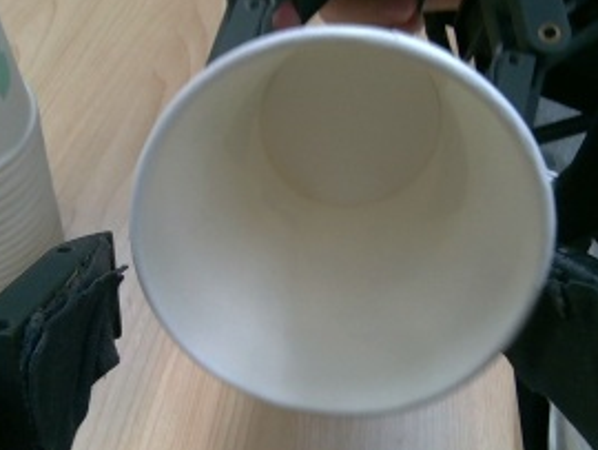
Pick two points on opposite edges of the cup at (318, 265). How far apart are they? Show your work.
Physical size ≈ 6.2 cm
Opposite edges: (255, 392), (428, 45)
Size in the image = √((428 - 255)² + (392 - 45)²) = 388 px
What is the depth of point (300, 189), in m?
0.145
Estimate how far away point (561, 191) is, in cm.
45.1
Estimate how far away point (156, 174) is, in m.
0.079
